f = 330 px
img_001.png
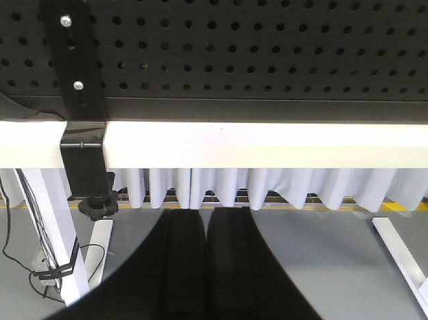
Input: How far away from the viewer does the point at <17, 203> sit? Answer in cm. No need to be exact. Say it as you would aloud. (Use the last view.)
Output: one hundred twenty-six centimetres
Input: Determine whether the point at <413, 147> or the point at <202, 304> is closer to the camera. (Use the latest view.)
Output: the point at <202, 304>
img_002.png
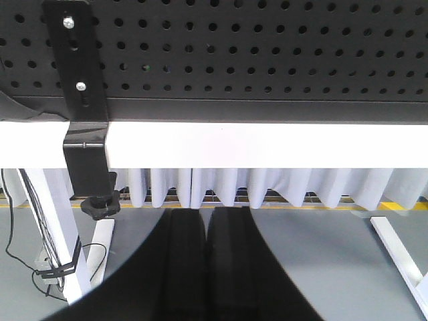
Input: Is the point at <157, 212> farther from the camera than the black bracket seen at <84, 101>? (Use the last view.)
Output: yes
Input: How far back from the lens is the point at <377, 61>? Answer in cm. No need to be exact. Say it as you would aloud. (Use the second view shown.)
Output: twenty-six centimetres
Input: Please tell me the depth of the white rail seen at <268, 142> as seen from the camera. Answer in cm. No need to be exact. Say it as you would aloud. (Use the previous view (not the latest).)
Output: twenty-seven centimetres
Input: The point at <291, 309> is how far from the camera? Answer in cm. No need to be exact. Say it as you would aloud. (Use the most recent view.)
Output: six centimetres
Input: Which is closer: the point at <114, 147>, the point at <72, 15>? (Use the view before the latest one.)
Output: the point at <72, 15>
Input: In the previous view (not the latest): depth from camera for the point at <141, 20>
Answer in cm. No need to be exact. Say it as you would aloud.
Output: twenty-two centimetres
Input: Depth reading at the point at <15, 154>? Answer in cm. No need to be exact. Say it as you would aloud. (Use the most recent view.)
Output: twenty-five centimetres
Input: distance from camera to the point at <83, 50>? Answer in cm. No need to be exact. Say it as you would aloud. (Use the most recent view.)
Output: twenty-three centimetres
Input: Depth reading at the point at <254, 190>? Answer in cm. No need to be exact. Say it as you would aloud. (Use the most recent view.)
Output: one hundred twenty-eight centimetres
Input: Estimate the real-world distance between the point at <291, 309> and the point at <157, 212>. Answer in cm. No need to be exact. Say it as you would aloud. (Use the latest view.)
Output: one hundred twenty-eight centimetres
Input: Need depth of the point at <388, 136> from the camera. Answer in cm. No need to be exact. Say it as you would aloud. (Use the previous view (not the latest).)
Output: twenty-eight centimetres
